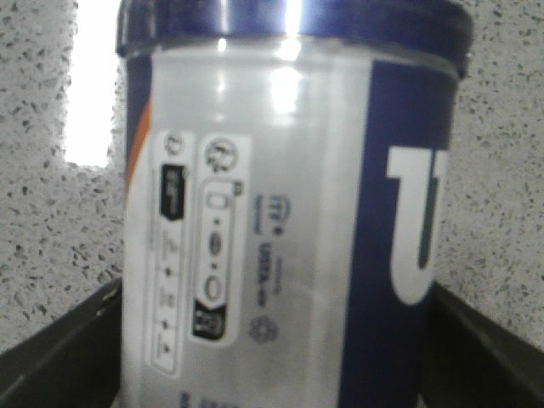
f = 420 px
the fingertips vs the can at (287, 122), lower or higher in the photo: lower
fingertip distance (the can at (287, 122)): 6.7 cm
